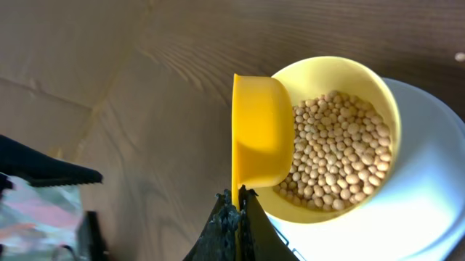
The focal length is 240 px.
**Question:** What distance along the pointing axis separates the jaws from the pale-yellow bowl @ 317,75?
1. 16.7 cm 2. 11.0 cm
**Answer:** 2.

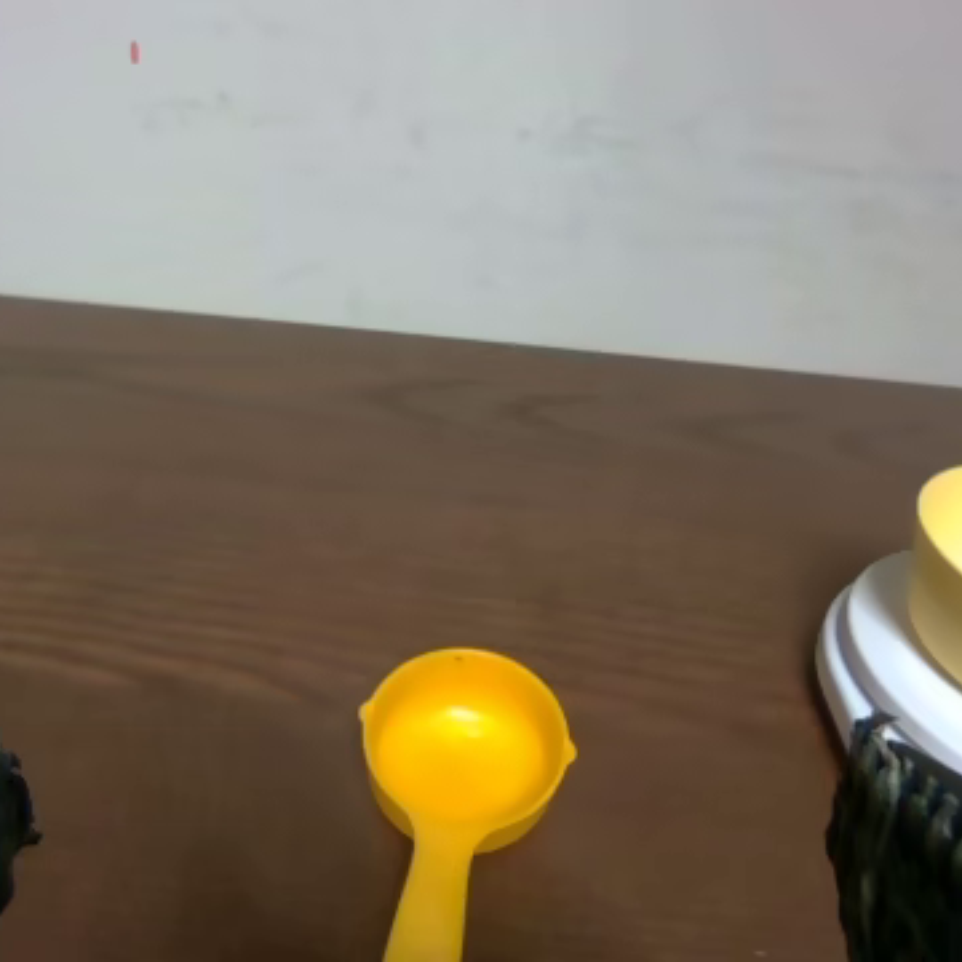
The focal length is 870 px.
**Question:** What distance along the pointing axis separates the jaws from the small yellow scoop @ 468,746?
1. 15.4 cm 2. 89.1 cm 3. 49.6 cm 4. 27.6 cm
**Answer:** 1.

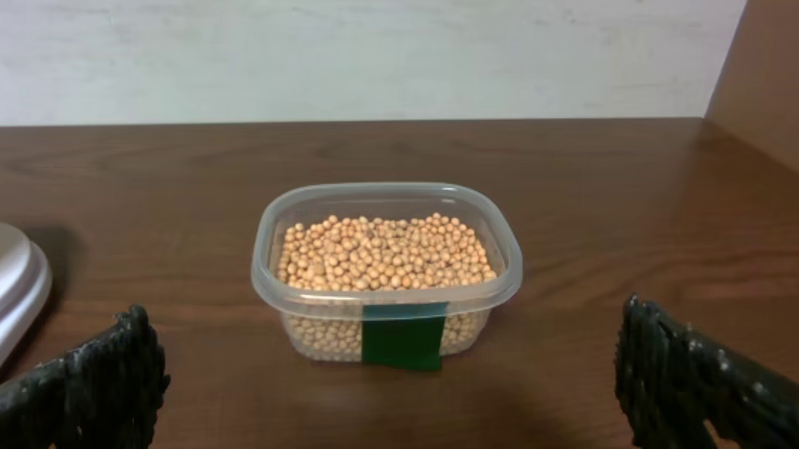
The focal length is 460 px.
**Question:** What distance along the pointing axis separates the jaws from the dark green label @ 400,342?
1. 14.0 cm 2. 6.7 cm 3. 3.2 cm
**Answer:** 1.

